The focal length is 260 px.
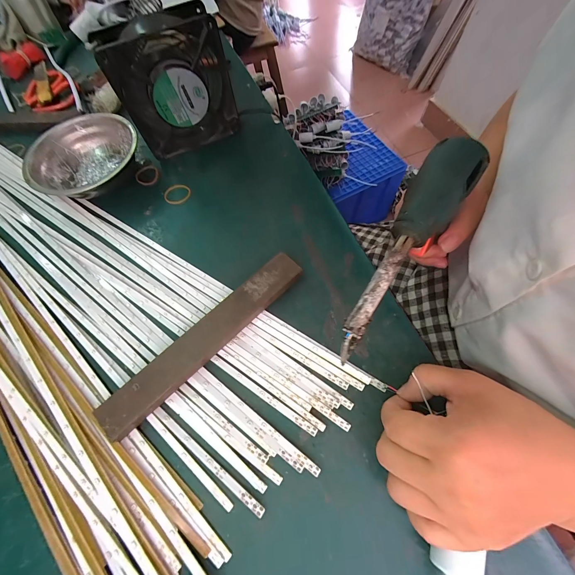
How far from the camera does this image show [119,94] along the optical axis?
278 mm

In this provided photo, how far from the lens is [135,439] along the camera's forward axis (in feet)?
0.70

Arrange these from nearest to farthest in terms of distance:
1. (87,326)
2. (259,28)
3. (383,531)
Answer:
(383,531) → (87,326) → (259,28)

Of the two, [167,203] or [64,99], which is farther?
[64,99]

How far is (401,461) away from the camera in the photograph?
171 mm

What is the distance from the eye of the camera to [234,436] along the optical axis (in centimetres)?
21.3

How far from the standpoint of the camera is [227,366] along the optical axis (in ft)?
0.77

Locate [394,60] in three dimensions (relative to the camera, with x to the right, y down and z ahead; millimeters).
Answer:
(656, -1386, 1613)

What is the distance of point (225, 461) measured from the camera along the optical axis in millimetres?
205

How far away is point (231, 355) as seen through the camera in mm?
239

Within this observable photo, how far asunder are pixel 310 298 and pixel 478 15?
1.55 m

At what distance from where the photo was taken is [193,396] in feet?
0.74

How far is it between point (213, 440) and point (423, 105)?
74.85 inches

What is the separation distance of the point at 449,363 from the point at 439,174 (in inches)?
7.97

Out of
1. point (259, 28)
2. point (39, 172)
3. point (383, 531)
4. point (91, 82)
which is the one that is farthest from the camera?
point (259, 28)

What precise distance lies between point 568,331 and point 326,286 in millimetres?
170

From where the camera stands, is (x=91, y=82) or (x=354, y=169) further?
(x=354, y=169)

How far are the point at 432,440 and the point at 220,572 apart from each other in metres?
0.17

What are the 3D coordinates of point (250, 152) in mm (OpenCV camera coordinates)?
(-49, -178, 346)

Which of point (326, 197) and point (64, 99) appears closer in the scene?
point (326, 197)

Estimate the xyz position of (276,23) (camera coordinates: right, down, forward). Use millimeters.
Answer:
(-77, -1790, 1786)

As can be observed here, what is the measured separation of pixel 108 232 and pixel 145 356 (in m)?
0.15

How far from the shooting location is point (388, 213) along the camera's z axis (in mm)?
1186
